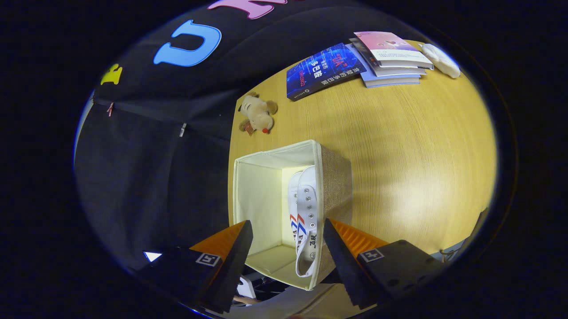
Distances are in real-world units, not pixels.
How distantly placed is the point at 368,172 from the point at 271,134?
35.4 cm

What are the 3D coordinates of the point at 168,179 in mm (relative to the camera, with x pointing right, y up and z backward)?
(-813, -113, -735)

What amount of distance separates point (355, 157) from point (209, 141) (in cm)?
99.2

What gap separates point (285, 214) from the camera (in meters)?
0.41

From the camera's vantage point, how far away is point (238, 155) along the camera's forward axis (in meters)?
0.64

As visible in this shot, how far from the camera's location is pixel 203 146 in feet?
3.03

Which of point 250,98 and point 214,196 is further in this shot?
point 214,196

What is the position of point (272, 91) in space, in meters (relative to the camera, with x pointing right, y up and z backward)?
(-0.070, 0.367, -0.550)

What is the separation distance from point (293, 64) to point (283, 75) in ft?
0.29

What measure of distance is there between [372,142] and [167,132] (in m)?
1.14

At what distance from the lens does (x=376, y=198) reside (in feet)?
0.87

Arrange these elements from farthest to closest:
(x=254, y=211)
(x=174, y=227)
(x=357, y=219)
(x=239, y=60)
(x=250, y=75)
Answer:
(x=174, y=227), (x=250, y=75), (x=239, y=60), (x=254, y=211), (x=357, y=219)

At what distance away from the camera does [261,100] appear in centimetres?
51.1

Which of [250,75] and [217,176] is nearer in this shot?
[250,75]

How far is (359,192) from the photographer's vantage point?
293 millimetres

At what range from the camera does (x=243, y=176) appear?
309mm

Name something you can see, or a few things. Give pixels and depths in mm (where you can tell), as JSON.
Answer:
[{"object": "storage box", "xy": [337, 177]}, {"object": "table", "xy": [399, 146], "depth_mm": 242}]

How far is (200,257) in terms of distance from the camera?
61 mm
